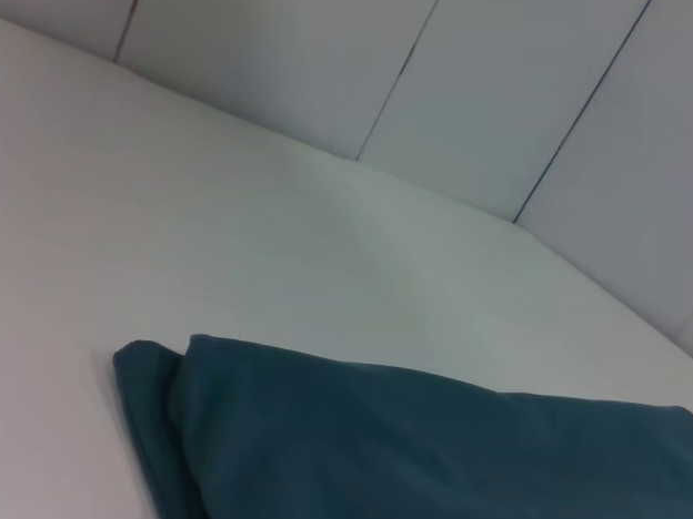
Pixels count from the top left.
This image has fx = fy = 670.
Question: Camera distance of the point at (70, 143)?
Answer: 57.6 cm.

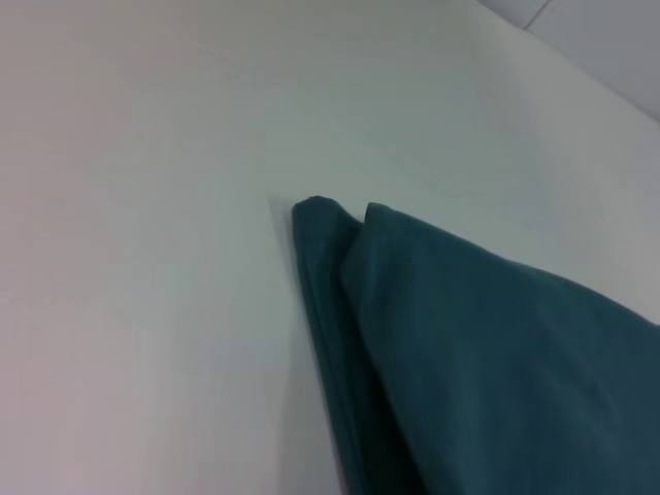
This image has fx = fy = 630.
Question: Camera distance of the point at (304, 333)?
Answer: 25.5 cm.

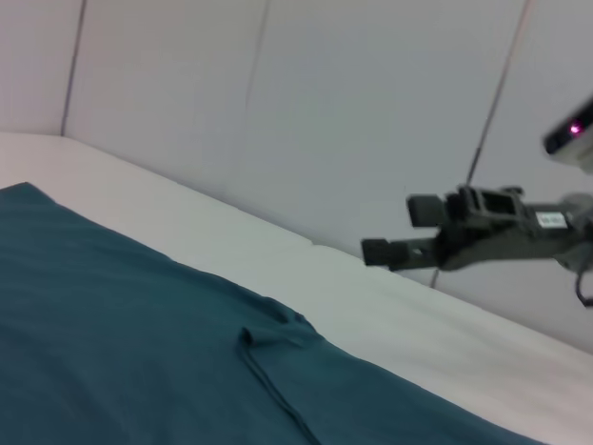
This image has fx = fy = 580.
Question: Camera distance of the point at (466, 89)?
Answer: 81.9 cm.

